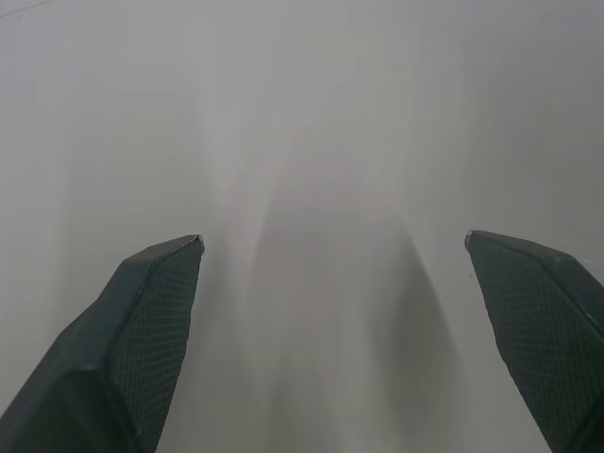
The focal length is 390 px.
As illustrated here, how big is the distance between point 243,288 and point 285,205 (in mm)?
34

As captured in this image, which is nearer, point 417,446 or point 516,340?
point 516,340

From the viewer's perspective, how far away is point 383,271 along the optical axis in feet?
0.422

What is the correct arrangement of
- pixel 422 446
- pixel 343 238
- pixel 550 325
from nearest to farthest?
pixel 550 325 → pixel 422 446 → pixel 343 238

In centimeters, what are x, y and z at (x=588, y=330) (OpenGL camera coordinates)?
(4.5, -1.6, -5.9)

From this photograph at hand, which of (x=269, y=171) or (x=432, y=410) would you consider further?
(x=269, y=171)

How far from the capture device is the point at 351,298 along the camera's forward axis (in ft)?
0.413

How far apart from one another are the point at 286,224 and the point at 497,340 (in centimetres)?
7.7

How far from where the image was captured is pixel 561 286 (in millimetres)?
66

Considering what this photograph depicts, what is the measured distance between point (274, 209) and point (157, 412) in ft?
0.276

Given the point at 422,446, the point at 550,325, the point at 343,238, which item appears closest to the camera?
the point at 550,325

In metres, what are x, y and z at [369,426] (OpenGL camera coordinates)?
(0.019, -0.058, -0.110)

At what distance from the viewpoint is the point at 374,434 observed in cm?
10.9

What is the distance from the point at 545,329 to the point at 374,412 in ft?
0.199

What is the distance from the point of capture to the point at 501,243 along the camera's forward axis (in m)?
0.084

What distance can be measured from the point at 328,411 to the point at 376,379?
0.056ft

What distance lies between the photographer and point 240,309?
0.127m

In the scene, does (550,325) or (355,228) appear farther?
(355,228)

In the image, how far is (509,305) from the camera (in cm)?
8.0

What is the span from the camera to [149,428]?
0.217 feet

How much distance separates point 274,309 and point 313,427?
3.7 centimetres

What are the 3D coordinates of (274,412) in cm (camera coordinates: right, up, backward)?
(-0.8, -5.5, -11.3)

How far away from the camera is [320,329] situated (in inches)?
4.84
